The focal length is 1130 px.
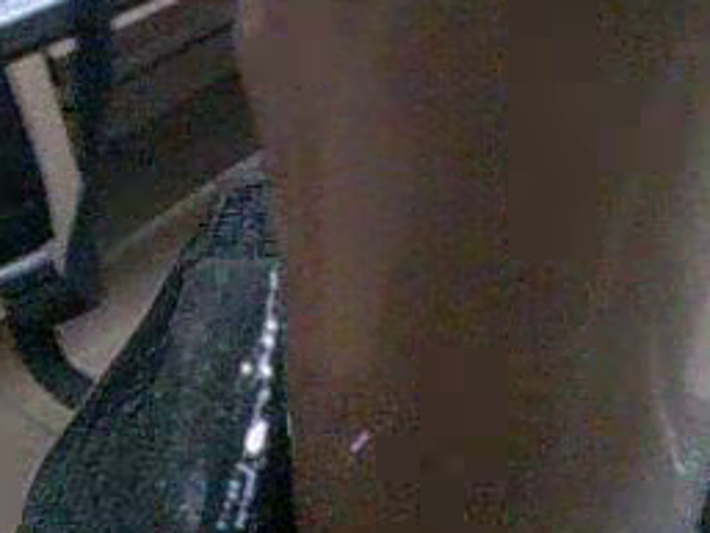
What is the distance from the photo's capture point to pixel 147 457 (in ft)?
0.206

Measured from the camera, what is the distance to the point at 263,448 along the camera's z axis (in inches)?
2.41

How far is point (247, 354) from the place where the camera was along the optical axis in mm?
65

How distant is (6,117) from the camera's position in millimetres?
470
